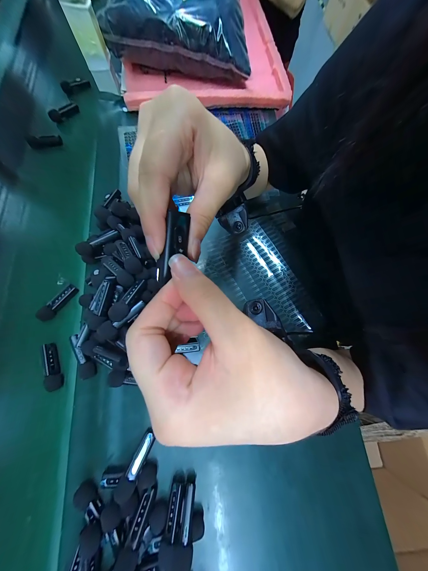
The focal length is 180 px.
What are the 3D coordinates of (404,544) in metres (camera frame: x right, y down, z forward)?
(0.454, 0.616, 0.421)

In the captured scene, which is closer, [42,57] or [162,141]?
[162,141]

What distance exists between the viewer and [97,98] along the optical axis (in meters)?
0.417

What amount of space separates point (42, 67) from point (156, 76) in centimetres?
77.6

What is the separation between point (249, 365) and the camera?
71 mm

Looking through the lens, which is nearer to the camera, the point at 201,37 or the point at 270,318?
the point at 270,318

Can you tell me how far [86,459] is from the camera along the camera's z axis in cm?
23.3

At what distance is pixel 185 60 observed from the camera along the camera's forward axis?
392 mm

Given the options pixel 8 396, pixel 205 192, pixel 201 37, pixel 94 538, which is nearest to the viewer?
pixel 205 192

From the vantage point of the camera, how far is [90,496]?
8.53 inches

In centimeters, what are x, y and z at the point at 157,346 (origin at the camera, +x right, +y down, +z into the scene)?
(-2.4, 2.7, 7.9)

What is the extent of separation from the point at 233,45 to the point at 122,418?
2.272 feet

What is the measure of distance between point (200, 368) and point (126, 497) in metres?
0.258

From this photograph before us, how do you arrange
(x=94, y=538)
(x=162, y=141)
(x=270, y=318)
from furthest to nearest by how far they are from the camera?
(x=94, y=538) → (x=270, y=318) → (x=162, y=141)

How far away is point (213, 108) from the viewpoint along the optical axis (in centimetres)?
42.1

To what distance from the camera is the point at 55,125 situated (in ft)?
1.349

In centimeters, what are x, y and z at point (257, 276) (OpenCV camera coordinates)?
(8.0, -1.4, 32.1)

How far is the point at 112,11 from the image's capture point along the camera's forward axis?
346mm

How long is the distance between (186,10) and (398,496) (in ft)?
4.292

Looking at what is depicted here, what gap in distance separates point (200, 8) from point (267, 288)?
0.534 meters

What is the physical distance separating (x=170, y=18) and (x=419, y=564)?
4.020 ft

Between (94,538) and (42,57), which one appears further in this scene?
(42,57)

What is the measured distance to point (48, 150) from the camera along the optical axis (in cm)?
39.9
